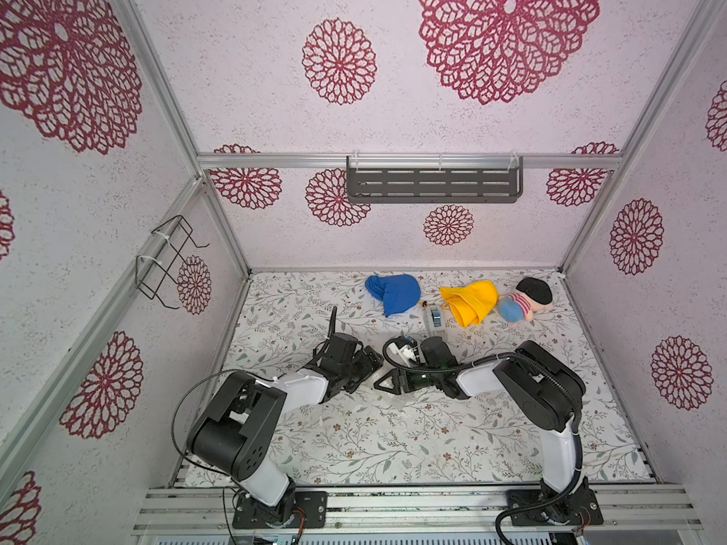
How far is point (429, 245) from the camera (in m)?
1.216
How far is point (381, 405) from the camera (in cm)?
91.7
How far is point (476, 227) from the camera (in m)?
1.156
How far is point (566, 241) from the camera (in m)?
1.194
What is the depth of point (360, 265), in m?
1.265
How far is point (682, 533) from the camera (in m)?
0.732
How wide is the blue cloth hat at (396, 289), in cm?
15.7
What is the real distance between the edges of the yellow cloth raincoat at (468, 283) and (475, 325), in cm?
14.4
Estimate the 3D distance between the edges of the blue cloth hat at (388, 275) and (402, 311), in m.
0.132
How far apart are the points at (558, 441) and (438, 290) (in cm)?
67.6
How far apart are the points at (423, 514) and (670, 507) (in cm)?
57.0
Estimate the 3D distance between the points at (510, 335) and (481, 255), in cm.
33.9
